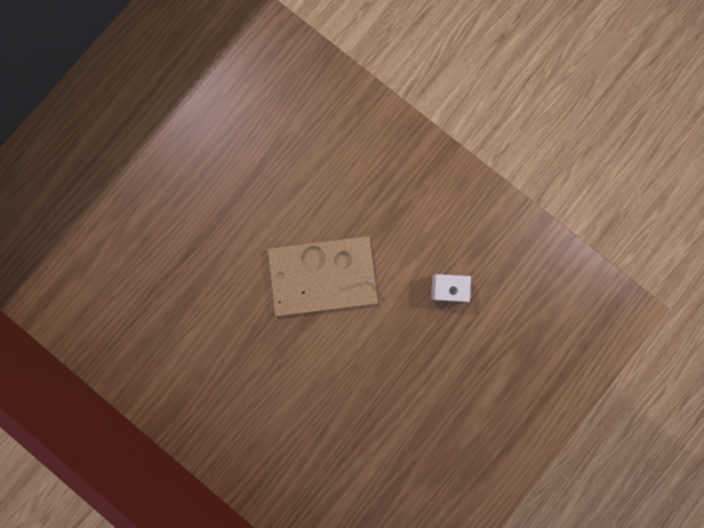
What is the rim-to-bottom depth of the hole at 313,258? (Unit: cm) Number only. 0.7
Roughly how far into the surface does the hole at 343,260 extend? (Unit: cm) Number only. 0.8
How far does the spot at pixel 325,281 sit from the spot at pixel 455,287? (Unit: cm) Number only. 23.5
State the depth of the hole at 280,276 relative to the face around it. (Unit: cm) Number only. 0.4
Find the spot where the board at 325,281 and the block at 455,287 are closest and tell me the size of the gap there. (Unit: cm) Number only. 9.9
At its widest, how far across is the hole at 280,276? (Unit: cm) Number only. 1.5
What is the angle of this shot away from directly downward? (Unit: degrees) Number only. 4
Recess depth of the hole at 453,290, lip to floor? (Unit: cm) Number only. 1.8
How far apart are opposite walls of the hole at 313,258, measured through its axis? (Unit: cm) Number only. 4.5
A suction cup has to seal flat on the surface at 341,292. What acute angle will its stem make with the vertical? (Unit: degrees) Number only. 0
